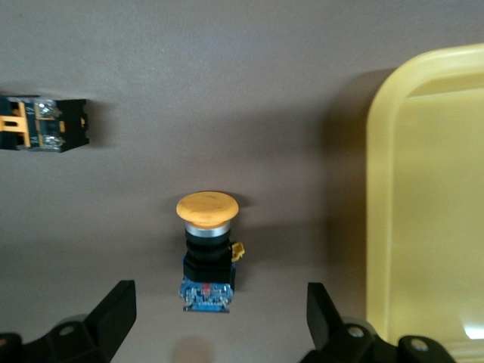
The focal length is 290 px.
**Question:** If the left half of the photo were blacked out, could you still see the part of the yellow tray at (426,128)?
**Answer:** yes

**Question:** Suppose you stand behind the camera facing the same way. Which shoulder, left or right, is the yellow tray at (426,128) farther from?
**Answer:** left

